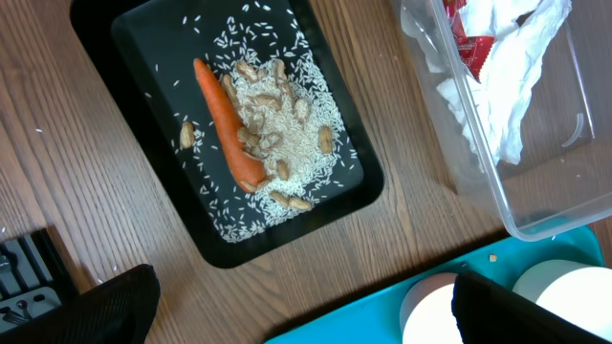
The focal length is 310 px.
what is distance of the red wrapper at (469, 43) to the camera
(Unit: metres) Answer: 0.271 m
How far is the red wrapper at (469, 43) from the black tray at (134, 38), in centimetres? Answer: 30.9 cm
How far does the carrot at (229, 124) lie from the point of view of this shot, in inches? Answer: 11.4 in
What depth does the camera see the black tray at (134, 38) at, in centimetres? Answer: 29.3 cm
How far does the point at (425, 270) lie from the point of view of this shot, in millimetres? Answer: 350 mm
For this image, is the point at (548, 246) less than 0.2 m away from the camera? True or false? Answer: false
